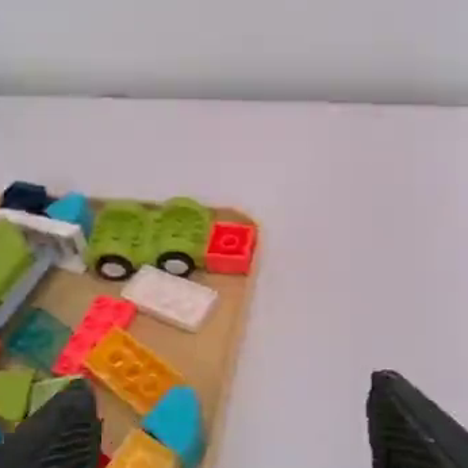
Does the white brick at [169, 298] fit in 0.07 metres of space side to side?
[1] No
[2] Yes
[2]
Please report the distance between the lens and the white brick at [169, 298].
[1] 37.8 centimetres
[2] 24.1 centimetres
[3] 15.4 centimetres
[1]
